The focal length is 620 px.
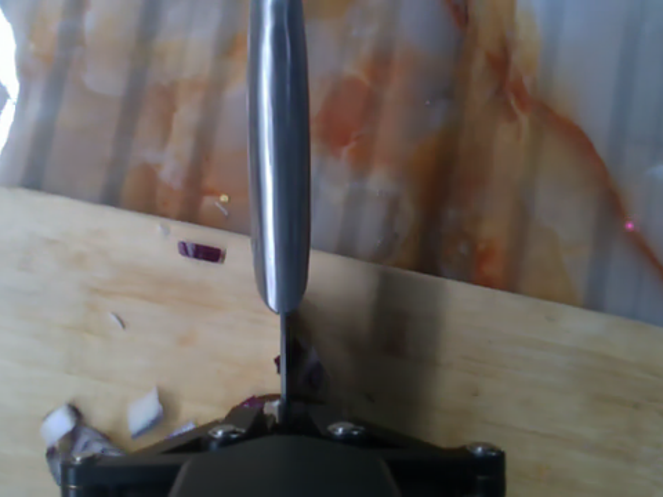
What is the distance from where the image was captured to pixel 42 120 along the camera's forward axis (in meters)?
0.304

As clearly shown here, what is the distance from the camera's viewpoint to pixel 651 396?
0.283 m

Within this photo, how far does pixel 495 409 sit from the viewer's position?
0.281 meters

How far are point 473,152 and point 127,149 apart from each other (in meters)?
0.170

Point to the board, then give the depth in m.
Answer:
[513,401], 0.282 m

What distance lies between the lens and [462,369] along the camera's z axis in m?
0.282

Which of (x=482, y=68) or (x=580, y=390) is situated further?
(x=482, y=68)

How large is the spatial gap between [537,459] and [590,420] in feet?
0.094

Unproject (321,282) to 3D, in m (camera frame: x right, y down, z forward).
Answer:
(-0.005, 0.015, 0.285)

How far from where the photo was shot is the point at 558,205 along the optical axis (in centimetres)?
30.8

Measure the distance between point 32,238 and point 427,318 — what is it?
0.605 ft

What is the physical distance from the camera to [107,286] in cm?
28.0

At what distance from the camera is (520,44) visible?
1.034 feet

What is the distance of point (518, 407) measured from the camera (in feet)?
0.923

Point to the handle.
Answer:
(278, 152)

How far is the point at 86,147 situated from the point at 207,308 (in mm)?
104

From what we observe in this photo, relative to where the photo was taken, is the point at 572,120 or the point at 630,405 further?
the point at 572,120

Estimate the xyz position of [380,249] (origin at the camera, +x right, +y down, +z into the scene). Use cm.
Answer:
(2.4, 0.0, 30.3)
